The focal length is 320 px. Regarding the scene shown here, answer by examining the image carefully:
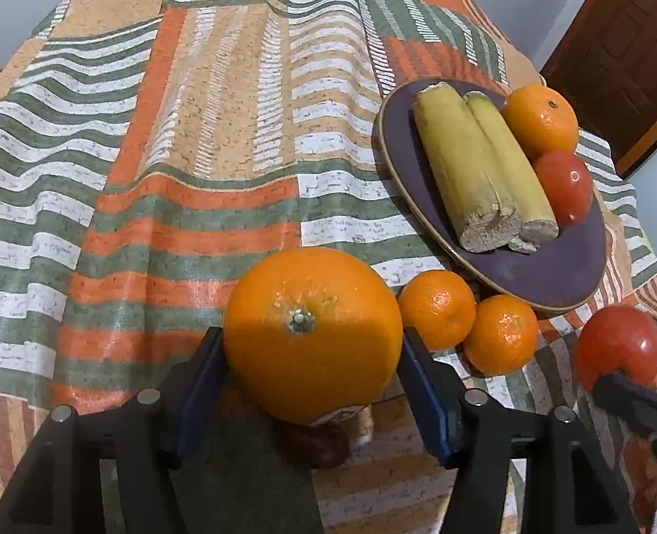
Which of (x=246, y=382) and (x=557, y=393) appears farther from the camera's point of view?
(x=557, y=393)

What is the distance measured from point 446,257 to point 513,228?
0.039 metres

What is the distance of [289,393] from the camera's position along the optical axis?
0.090 m

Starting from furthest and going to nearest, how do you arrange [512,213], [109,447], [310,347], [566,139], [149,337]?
1. [566,139]
2. [512,213]
3. [149,337]
4. [310,347]
5. [109,447]

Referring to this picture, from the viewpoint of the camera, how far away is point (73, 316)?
0.102 metres

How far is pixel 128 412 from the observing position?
0.064 m

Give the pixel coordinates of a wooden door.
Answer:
(638,39)

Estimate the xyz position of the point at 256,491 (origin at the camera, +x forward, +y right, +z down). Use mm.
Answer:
(98, -26, 85)

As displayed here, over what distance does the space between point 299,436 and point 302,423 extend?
1.1 cm

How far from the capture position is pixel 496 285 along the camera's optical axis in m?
0.141

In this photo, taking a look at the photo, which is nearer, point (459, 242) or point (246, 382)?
point (246, 382)

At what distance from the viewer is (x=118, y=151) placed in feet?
0.490

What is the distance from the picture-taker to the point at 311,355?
9.0 cm

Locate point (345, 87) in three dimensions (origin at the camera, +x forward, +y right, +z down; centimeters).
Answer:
(17.9, 1.1, -11.1)

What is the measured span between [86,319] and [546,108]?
0.297 metres

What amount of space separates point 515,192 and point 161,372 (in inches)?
7.57

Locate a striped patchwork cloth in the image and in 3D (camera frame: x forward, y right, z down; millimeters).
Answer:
(130, 175), at (141, -104, -47)

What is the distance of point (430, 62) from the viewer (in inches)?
9.37

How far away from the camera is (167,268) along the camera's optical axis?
12.7cm
